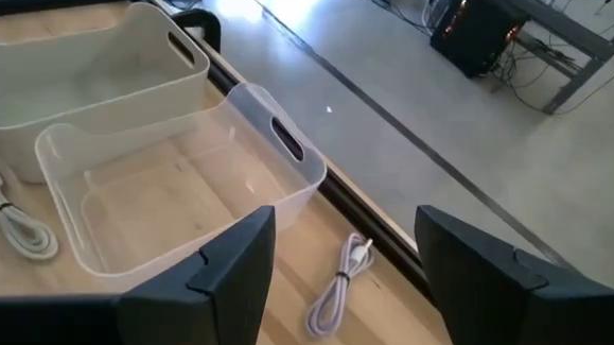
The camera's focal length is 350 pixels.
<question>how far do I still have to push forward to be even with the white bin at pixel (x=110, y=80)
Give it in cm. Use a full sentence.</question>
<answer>Along the gripper's pointing direction, the white bin at pixel (x=110, y=80) lies ahead of the fingertips by 31.4 centimetres.</answer>
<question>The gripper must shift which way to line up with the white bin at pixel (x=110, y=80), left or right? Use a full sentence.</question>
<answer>To bring the tool in line with the white bin at pixel (x=110, y=80), nudge it left.</answer>
